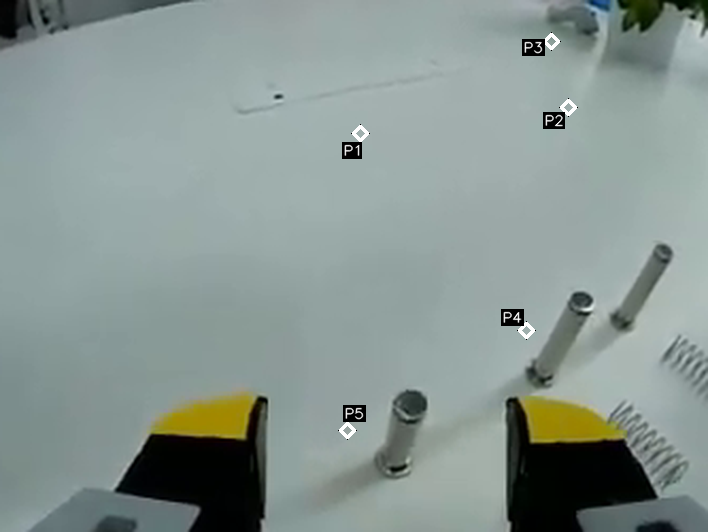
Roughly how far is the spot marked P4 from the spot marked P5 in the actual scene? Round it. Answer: 11 cm
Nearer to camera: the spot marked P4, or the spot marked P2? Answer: The spot marked P4
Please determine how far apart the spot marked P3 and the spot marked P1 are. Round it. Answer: 51 cm
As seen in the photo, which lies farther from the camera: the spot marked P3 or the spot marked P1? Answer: The spot marked P3
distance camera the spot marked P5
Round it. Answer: 20 cm
